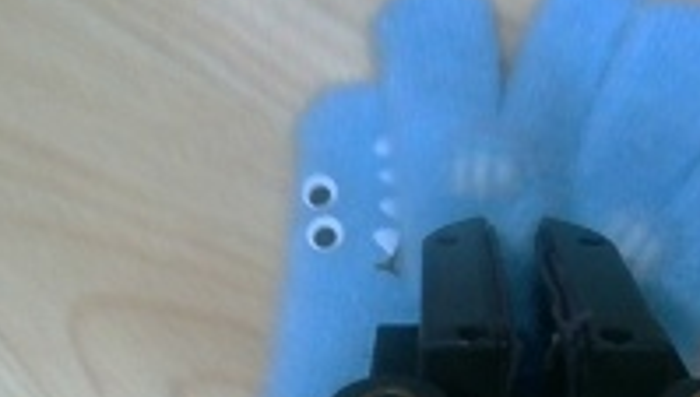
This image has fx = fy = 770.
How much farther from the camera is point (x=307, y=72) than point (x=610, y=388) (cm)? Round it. About 6 centimetres.
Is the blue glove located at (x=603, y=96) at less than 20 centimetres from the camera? Yes.
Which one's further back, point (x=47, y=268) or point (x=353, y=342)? Point (x=47, y=268).
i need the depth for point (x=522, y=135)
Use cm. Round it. About 10 centimetres.
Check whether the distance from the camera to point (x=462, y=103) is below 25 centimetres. Yes.
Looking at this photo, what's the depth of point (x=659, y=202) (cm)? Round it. About 10 centimetres.
